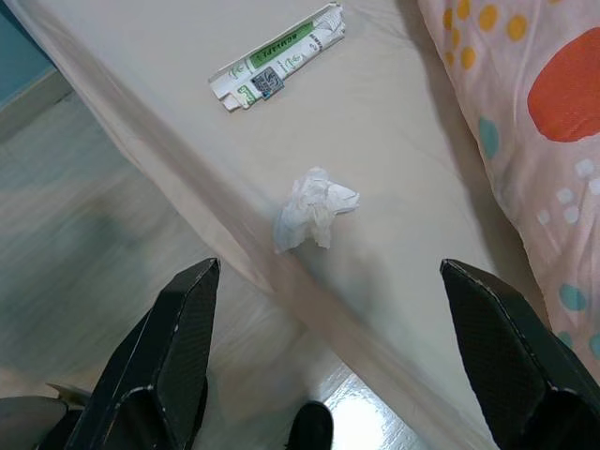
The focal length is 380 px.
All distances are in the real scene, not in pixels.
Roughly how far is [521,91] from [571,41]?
32mm

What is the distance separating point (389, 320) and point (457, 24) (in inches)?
8.82

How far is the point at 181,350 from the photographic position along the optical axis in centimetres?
7.7

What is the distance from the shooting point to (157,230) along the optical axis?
836 mm

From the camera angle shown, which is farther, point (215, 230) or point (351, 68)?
point (215, 230)

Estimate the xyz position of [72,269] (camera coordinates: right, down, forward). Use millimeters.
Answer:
(-492, 102, 836)

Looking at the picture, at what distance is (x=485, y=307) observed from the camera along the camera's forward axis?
8.6cm

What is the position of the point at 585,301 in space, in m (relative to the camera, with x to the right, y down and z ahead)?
(0.144, 0.039, 0.193)

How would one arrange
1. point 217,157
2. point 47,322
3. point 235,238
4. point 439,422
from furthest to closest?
point 47,322 > point 235,238 > point 217,157 > point 439,422

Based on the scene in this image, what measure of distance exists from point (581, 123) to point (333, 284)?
0.190 m

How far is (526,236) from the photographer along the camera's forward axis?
0.230 m

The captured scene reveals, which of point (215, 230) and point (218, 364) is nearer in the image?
point (215, 230)

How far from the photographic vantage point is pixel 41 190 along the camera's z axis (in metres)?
0.877

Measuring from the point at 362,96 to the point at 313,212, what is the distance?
130 mm

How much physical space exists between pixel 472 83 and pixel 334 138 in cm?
12.0

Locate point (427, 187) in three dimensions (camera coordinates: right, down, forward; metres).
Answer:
(0.107, -0.030, 0.321)

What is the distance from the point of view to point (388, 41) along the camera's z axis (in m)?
0.372

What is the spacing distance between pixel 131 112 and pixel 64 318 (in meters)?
0.596

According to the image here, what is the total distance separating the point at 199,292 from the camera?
0.092 metres

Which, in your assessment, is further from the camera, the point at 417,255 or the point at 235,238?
the point at 235,238

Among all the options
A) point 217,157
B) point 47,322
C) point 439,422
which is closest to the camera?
point 439,422

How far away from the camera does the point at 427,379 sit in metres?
0.273

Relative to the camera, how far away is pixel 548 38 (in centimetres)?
22.1
